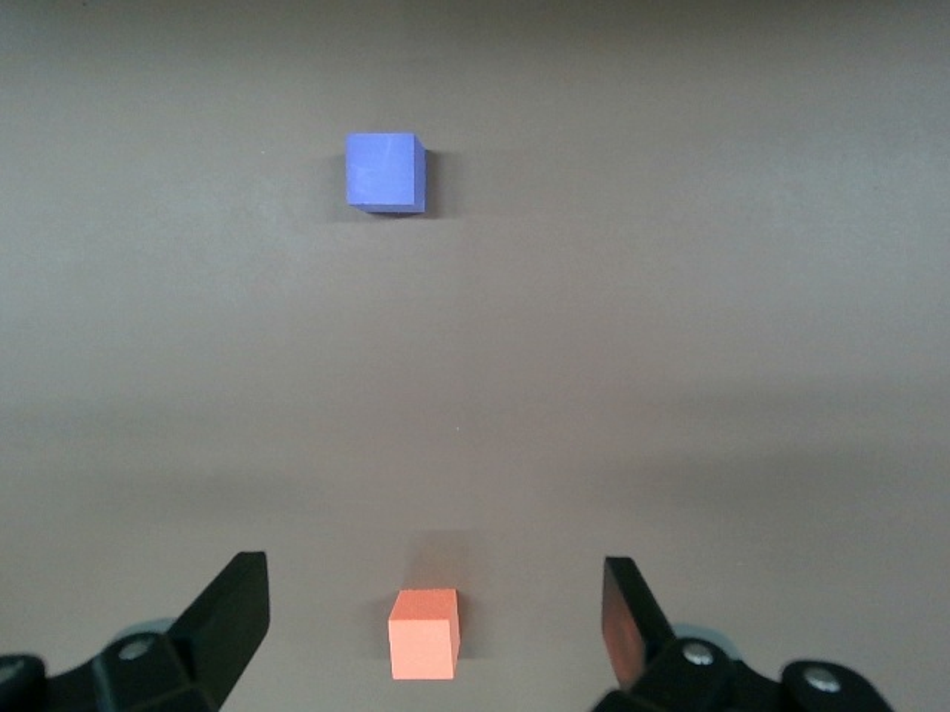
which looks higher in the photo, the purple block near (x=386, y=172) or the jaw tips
the purple block near (x=386, y=172)

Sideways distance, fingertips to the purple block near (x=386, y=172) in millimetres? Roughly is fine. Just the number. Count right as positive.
-65

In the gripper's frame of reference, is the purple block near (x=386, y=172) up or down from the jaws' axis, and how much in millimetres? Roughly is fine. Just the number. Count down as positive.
-180

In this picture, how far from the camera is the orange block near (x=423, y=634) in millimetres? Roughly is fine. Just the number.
557

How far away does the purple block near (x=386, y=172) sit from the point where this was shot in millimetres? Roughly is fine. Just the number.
495

